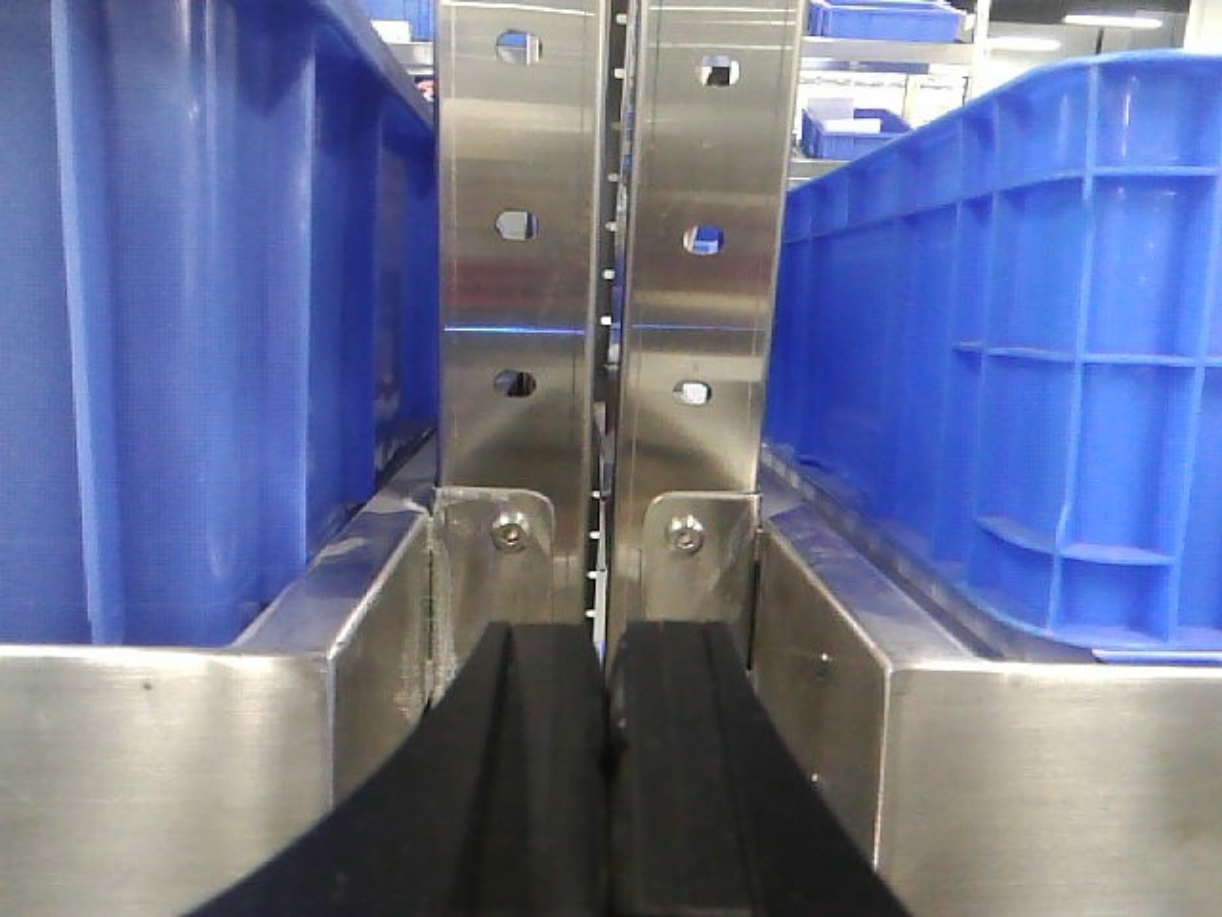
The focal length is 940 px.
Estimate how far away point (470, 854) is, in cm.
7.1
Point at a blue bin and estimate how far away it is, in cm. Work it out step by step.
Position in the image: (999, 354)
Opposite edges: (994, 94), (994, 614)
Span in the image = 614 - 94 = 520 px
Physical span ≈ 14.9 cm
Distance from the camera = focal length · physical span / span in the image = 940 · 14.9 / 520 = 26.9 cm
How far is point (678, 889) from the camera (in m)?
0.07
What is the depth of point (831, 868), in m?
0.07
